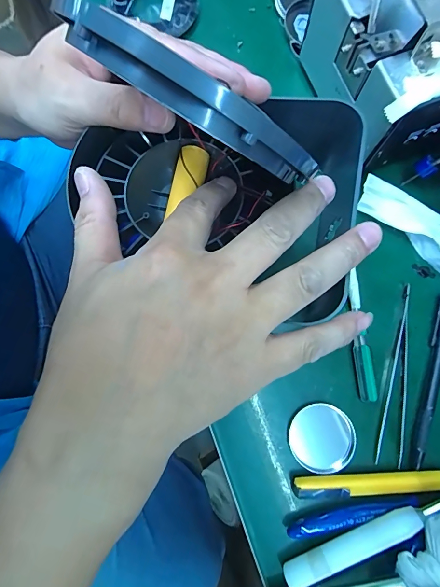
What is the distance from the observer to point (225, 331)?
15.8cm

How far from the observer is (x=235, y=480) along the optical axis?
0.810 ft

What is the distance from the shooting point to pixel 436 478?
23.2 centimetres

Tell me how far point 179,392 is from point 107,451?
38 millimetres

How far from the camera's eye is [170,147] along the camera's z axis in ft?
0.767

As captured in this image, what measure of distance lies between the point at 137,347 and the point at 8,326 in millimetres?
252

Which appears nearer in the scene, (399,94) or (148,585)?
(399,94)

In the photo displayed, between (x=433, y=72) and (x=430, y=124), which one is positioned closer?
(x=433, y=72)

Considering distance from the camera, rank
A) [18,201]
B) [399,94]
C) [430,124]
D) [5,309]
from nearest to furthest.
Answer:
[399,94]
[430,124]
[5,309]
[18,201]

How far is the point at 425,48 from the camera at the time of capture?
8.14 inches

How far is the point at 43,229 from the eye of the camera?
39.7 cm

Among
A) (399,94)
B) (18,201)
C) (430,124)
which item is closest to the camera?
(399,94)

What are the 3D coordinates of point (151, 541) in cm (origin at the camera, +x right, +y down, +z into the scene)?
(-7.4, 27.0, 36.4)

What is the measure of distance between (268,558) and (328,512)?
53mm

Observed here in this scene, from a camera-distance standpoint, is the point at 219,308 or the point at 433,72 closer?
the point at 219,308

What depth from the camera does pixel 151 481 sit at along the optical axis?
0.157 m

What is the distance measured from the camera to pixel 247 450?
251 millimetres

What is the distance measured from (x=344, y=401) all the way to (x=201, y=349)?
15.6 cm

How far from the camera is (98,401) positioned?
14.3 centimetres

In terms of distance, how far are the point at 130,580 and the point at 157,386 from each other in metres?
0.335

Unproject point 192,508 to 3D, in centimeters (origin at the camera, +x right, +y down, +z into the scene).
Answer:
(-3.3, 26.3, 40.8)

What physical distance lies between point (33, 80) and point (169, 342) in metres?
0.194

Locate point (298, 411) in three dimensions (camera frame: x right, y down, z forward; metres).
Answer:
(0.060, 0.089, 0.254)
